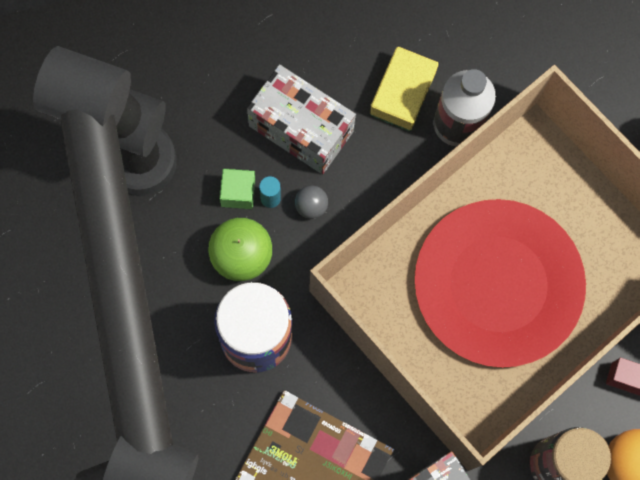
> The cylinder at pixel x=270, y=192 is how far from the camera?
Approximately 1.54 m
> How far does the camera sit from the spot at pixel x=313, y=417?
Approximately 1.51 m
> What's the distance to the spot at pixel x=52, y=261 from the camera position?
Approximately 1.57 m
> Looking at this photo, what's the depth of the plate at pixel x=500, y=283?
Approximately 1.57 m
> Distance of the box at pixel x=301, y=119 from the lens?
Approximately 1.55 m
